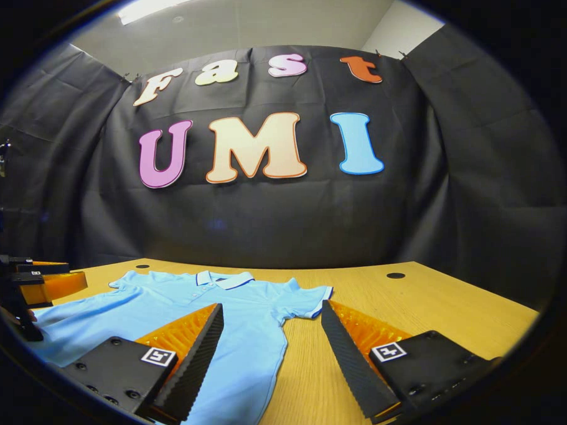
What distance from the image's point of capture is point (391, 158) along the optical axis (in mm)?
653

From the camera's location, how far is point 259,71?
73.3 centimetres

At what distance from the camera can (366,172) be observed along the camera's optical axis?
656 millimetres

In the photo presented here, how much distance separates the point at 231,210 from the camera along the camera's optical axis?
683 mm

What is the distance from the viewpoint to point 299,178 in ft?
2.21

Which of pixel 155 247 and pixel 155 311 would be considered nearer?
pixel 155 311

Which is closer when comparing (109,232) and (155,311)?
(155,311)

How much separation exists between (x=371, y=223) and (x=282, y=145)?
44.8 centimetres

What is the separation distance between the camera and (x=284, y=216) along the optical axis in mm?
670

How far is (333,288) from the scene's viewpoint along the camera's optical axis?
443 millimetres

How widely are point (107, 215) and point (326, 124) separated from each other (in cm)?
109.6

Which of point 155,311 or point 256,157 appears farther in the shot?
point 256,157

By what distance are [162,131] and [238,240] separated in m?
0.65

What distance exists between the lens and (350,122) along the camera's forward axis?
26.43 inches

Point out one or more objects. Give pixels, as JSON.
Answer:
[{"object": "wooden table", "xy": [434, 312]}]

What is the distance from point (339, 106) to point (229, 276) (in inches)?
32.38

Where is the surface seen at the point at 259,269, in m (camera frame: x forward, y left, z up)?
(0.686, 0.084, -0.232)

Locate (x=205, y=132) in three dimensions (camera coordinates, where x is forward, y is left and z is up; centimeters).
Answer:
(69.5, 31.0, 36.7)
